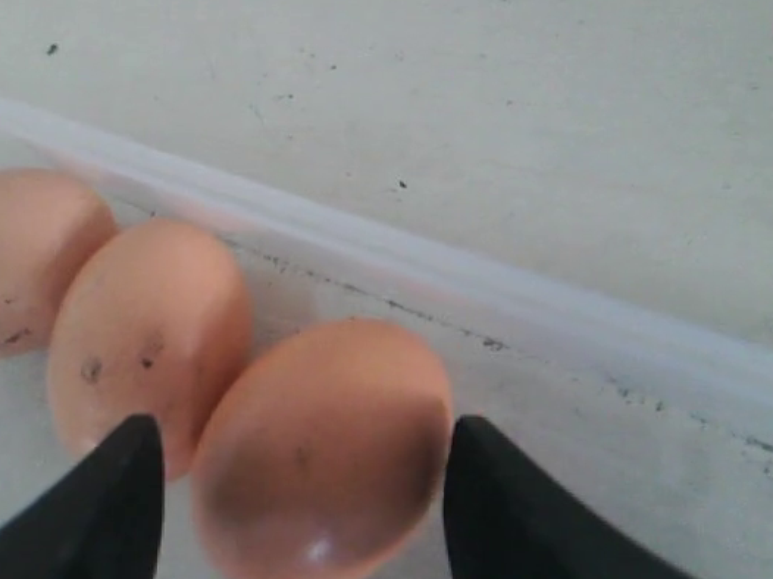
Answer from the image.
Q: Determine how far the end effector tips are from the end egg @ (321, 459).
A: 0.7cm.
